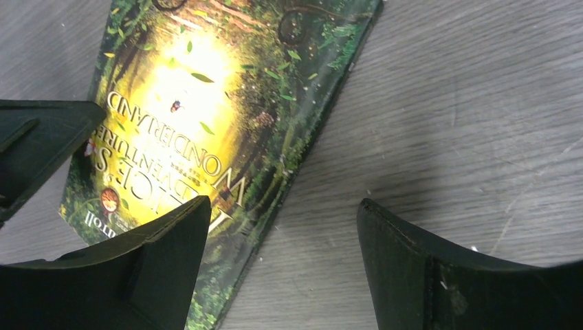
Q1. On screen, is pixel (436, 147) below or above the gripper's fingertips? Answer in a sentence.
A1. In the picture, pixel (436, 147) is above the gripper's fingertips.

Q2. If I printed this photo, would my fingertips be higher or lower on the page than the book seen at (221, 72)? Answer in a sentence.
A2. The fingertips are lower in the photo.

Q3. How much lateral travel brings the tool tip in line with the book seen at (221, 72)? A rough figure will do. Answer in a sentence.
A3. To be in line with the book, the fingertips should slide 32 mm left.

